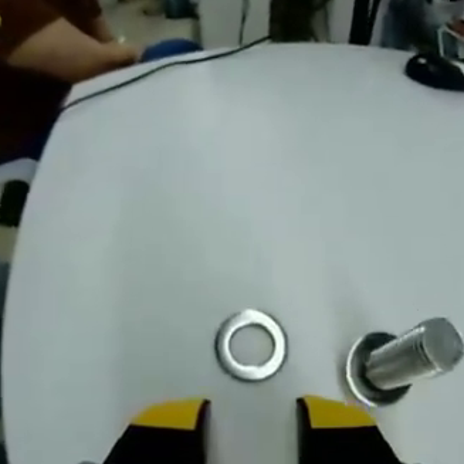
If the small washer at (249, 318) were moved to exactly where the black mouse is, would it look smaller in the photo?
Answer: yes
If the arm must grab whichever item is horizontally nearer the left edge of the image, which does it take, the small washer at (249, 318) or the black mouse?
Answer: the small washer
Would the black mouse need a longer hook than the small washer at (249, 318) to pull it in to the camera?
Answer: yes
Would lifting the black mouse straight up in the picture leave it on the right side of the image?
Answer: yes
